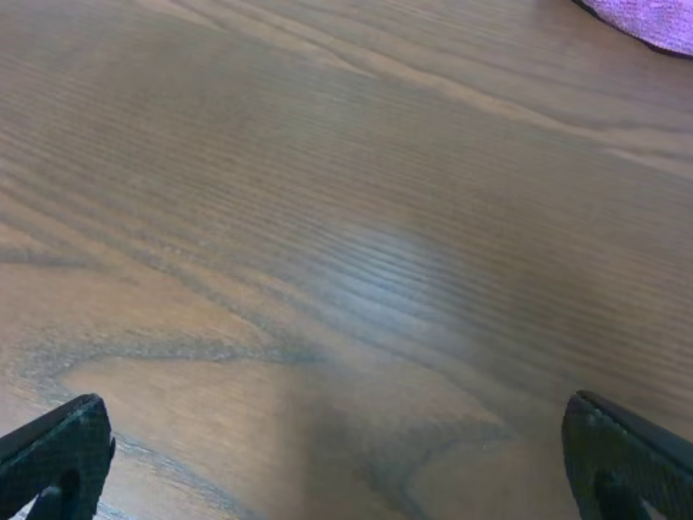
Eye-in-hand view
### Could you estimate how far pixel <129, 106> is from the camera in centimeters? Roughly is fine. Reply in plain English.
That's 25 cm.

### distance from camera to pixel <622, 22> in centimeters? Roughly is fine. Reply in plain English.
The camera is 34 cm from pixel <622, 22>.

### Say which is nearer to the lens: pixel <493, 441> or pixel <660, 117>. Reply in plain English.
Pixel <493, 441> is closest.

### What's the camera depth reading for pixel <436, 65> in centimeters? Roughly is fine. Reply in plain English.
Looks like 30 cm.

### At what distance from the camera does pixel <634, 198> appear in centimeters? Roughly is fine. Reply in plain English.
26 cm.

